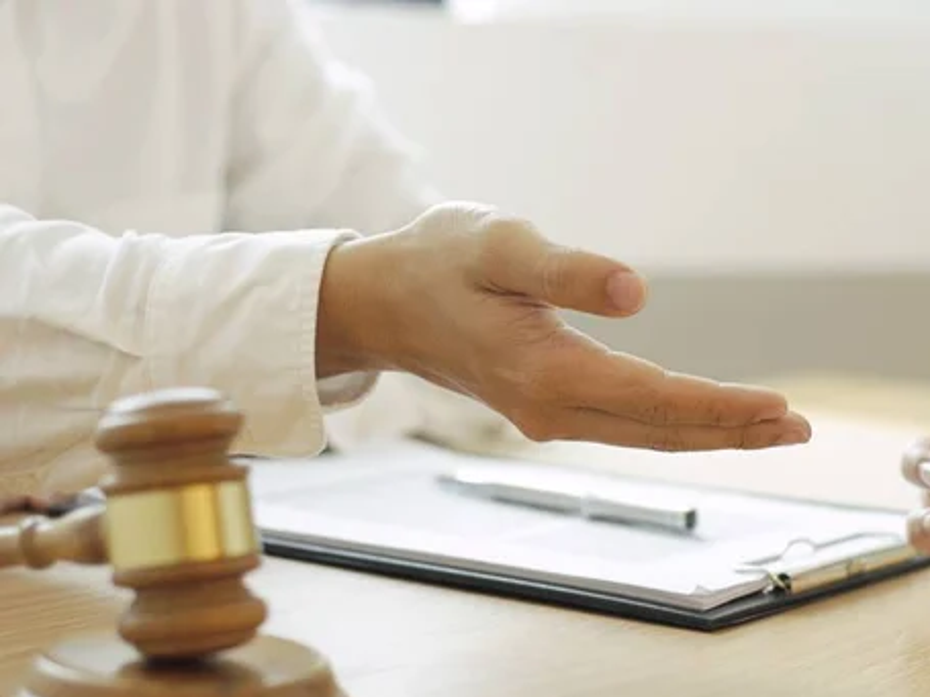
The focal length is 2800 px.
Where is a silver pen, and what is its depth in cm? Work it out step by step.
Location: (575, 501)
Edge pixels: (440, 479), (698, 522)
Apparent size = √((698 − 440)² + (522 − 479)²) = 262 px
True size ≈ 10.6 cm
Depth = focal length × true size ÷ apparent size = 2800 × 10.6 ÷ 262 = 113.3 cm
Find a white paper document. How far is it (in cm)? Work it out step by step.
Location: (552, 540)
Edge pixels: (252, 491), (896, 546)
Apparent size = √((896 − 252)² + (546 − 491)²) = 646 px
True size ≈ 25.3 cm
Depth = focal length × true size ÷ apparent size = 2800 × 25.3 ÷ 646 = 109.7 cm
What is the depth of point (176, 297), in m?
1.017
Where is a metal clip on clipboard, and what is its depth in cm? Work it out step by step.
Location: (826, 571)
Edge pixels: (738, 571), (914, 550)
Apparent size = √((914 − 738)² + (571 − 550)²) = 177 px
True size ≈ 6.5 cm
Depth = focal length × true size ÷ apparent size = 2800 × 6.5 ÷ 177 = 102.8 cm
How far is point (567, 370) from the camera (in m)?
0.946
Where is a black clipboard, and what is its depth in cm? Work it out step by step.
Location: (581, 595)
Edge pixels: (268, 552), (924, 565)
Apparent size = √((924 − 268)² + (565 − 552)²) = 656 px
True size ≈ 23.5 cm
Depth = focal length × true size ÷ apparent size = 2800 × 23.5 ÷ 656 = 100.3 cm
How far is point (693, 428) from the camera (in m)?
0.945
